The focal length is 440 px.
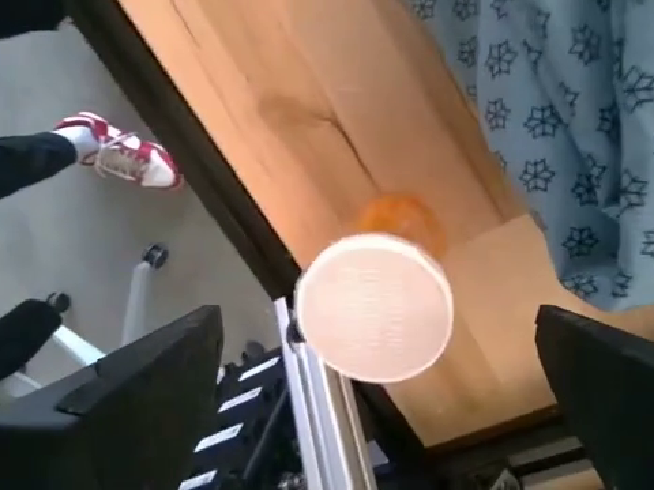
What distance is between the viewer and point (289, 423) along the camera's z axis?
302mm

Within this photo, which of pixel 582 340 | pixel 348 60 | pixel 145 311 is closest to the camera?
pixel 582 340

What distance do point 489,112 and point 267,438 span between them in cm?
24.9

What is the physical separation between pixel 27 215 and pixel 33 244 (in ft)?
0.279

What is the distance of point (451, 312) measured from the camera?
0.391ft

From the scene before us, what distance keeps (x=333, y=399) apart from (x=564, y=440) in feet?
0.322

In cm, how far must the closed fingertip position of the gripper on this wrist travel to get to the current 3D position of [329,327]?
2.6

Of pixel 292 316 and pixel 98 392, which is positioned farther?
pixel 292 316

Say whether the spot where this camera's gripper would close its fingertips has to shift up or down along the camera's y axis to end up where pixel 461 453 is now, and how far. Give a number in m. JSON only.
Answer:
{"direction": "down", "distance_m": 0.079}

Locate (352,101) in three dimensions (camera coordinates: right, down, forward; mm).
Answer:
(10, -55, 169)

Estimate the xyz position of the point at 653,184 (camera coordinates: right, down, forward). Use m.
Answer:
(0.076, -0.014, 0.099)

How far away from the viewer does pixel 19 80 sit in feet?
3.601

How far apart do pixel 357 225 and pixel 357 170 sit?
22 mm

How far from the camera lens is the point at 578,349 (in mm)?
87

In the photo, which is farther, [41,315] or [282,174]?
[41,315]

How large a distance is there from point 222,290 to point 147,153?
0.389m

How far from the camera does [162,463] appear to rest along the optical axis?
79 millimetres

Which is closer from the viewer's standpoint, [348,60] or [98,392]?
[98,392]

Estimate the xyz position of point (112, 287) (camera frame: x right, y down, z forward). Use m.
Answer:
(-0.599, 0.120, 1.255)

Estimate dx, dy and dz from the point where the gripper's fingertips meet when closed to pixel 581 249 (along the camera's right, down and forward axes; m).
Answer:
(0.056, -0.018, 0.011)

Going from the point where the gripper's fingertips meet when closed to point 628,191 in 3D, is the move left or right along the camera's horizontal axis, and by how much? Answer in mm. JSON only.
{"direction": "right", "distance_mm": 57}

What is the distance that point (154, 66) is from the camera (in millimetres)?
183

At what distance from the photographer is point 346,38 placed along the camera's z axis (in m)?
0.162

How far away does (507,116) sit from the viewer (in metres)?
0.126

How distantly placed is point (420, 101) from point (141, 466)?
0.143 meters

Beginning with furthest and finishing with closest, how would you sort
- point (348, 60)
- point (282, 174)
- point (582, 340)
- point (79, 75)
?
point (79, 75) > point (282, 174) > point (348, 60) > point (582, 340)

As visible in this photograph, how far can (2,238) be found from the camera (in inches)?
50.28
